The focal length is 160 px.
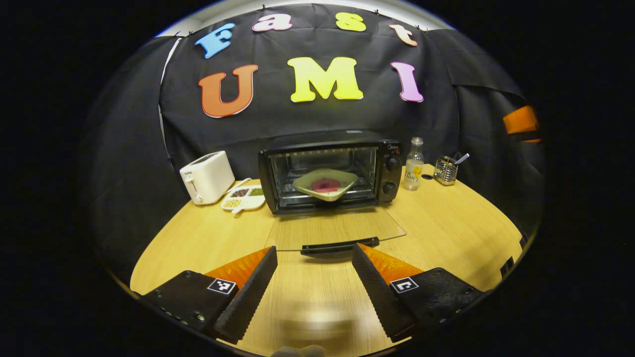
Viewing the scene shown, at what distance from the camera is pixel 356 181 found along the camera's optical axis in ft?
1.249

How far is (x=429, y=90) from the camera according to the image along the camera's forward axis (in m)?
0.525

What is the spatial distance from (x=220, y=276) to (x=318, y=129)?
0.613 meters

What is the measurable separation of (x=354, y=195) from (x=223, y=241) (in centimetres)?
32.5

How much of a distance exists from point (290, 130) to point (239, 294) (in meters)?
0.609

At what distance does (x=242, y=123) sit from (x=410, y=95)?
771 mm

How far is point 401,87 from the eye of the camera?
0.528 m

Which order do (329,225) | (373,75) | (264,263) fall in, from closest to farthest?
1. (264,263)
2. (329,225)
3. (373,75)

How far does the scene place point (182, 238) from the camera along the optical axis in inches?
10.87

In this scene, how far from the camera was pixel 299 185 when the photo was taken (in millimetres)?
383

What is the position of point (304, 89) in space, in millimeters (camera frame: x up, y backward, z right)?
(423, -538, -30)

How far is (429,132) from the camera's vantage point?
62.6cm

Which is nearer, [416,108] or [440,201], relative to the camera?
[440,201]

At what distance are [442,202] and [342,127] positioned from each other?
48.0cm

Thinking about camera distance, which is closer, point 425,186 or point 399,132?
point 425,186

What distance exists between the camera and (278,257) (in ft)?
0.844

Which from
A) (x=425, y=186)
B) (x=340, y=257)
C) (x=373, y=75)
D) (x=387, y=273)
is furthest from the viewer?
(x=373, y=75)

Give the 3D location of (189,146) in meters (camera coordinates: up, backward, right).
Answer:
(0.183, -0.544, -0.561)

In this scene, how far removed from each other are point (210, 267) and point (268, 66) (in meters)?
0.782

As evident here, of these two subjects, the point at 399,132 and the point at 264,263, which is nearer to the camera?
the point at 264,263

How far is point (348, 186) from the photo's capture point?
0.347 m

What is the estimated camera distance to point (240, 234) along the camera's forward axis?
0.314m

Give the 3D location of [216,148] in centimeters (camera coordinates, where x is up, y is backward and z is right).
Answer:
(15.7, -57.2, -40.7)
